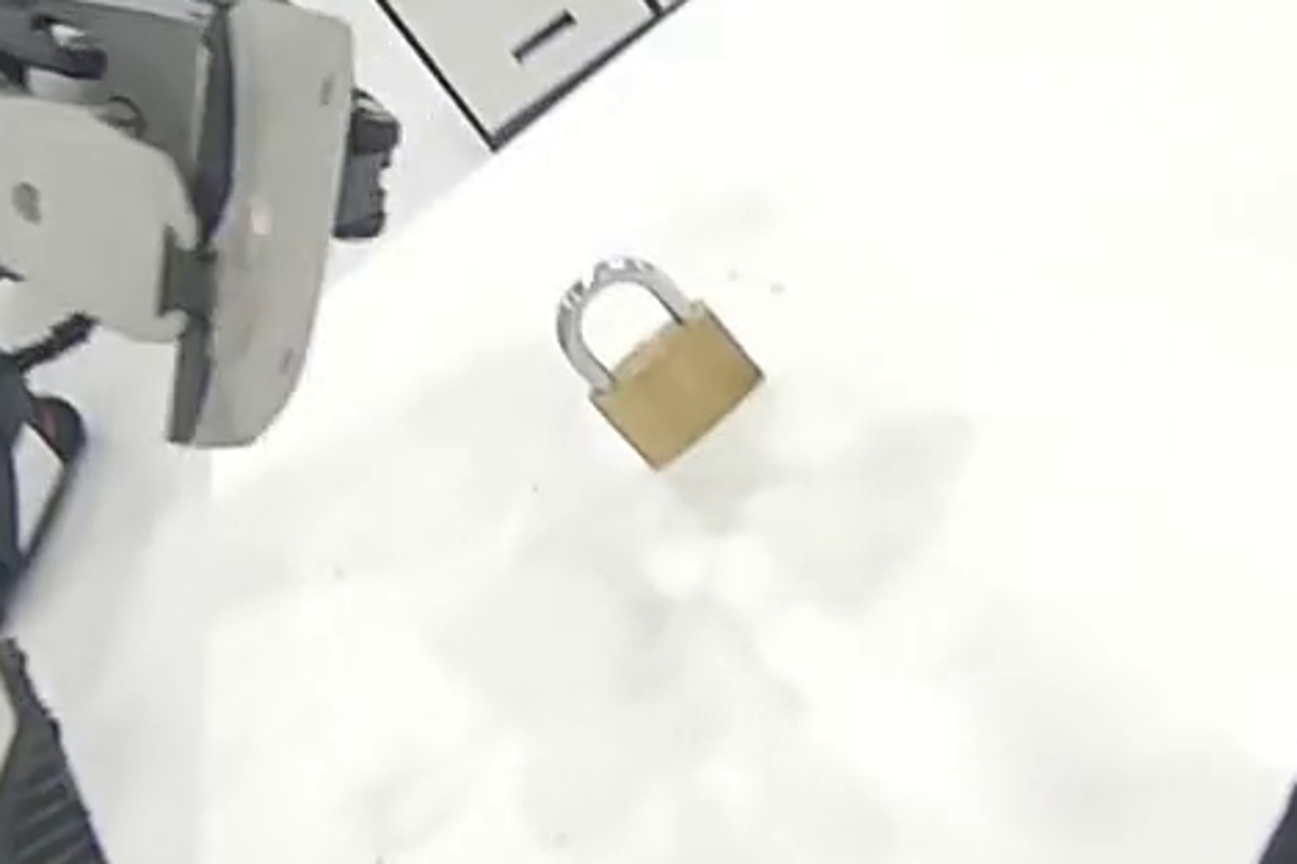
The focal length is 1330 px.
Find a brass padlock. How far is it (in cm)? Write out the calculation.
Location: (685, 376)
Opposite edges: (593, 400), (702, 307)
Size in pixels = √((702 - 593)² + (400 - 307)²) = 143 px
Physical size ≈ 4.2 cm
Distance from the camera = focal length × physical size / size in pixels = 1330 × 4.2 / 143 = 39.1 cm
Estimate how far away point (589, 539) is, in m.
0.411
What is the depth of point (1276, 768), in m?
0.246
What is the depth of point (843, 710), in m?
0.314
